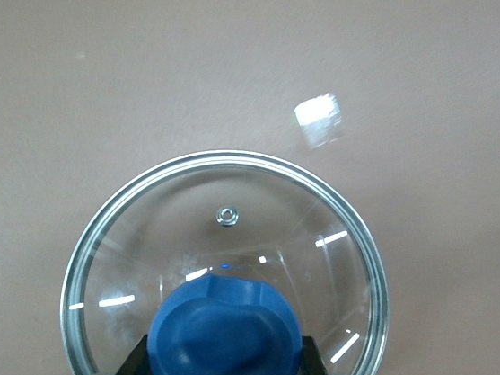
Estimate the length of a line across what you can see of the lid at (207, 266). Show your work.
True size ≈ 17.0 cm
Opposite edges: (69, 264), (382, 270)
Size in pixels = √((382 − 69)² + (270 − 264)²) = 313 px
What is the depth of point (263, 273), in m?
0.231
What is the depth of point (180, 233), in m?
0.227
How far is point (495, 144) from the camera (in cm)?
23.8
